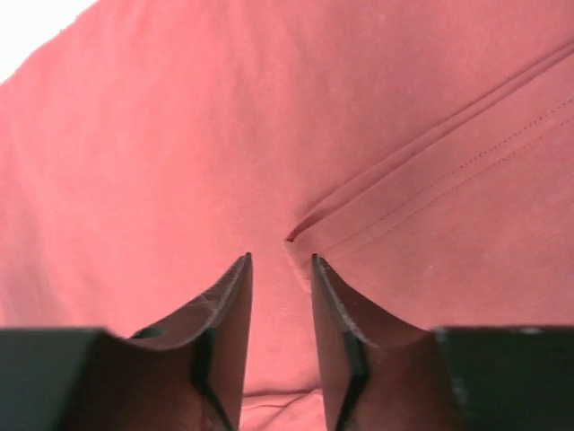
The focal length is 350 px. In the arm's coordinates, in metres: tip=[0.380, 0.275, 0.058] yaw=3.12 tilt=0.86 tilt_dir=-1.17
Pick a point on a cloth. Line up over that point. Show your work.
Cloth: at (389, 138)
Going straight down, the gripper lands at: (313, 249)
Offset right in the picture: about 0.038 m
Offset up in the picture: about 0.055 m
Picture right, in the arm's axes = (cos(yaw), sin(yaw)) = (cos(3.12), sin(3.12)) = (-1.000, 0.022)
Picture up, in the arm's axes = (-sin(yaw), cos(yaw)) = (-0.022, -1.000)
Move = offset right * picture right + offset up * picture up = 0.038 * (-1.000, 0.022) + 0.055 * (-0.022, -1.000) = (-0.039, -0.054) m
New position = tip + move = (0.380, 0.275) + (-0.039, -0.054) = (0.341, 0.221) m
Length of the move = sqrt((-0.039)^2 + (-0.054)^2) = 0.067 m
Lined up already (within 0.02 m)? 0.067 >= 0.02, so no
